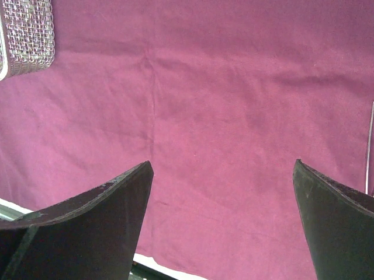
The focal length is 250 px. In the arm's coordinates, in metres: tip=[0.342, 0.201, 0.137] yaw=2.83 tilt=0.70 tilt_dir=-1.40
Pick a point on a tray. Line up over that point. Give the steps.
Tray: pixel (21, 41)
Going straight down, the gripper lands at: (266, 125)
Error right in the picture ≈ -0.272 m
Error up in the picture ≈ 0.087 m
Picture right, in the arm's axes = (cos(yaw), sin(yaw)) = (cos(2.83), sin(2.83)) = (-0.952, 0.307)
Picture up, in the arm's axes = (-sin(yaw), cos(yaw)) = (-0.307, -0.952)
Move = error right × picture right + error up × picture up = -0.272 × (-0.952, 0.307) + 0.087 × (-0.307, -0.952) = (0.232, -0.166) m
Target = tip + move = (0.342, 0.201) + (0.232, -0.166) = (0.574, 0.035) m
Length of the move = √(0.232² + (-0.166)²) = 0.285 m
Lined up to begin with (within 0.02 m)? 0.285 ≥ 0.02, so no
